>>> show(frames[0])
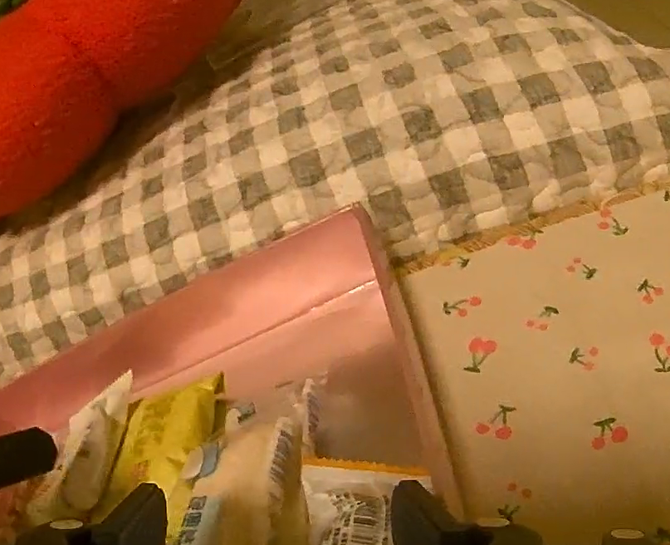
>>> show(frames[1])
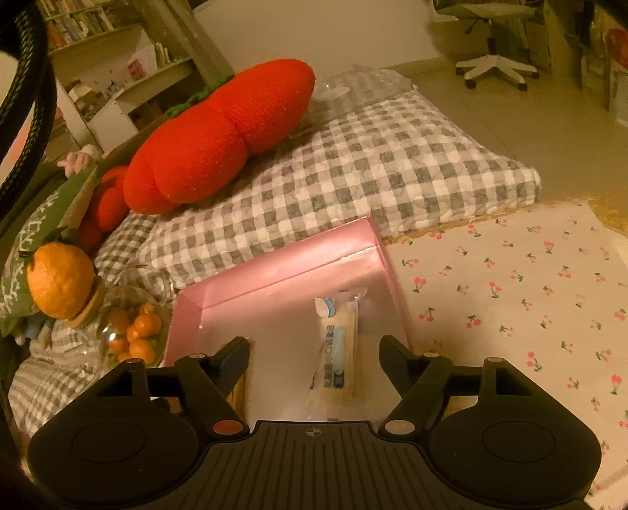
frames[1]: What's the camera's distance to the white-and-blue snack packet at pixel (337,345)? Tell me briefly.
It's 23.6cm away.

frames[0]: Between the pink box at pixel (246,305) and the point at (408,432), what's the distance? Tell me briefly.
About 11.3cm, straight-line.

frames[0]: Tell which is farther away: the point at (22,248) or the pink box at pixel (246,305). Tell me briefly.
the point at (22,248)

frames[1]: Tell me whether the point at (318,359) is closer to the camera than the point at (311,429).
nope

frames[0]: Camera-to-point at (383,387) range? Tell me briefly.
Roughly 25.6cm.

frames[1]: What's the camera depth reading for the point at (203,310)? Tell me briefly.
It's 37.2cm away.

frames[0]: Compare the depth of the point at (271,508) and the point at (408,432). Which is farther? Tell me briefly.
Looks like the point at (408,432).

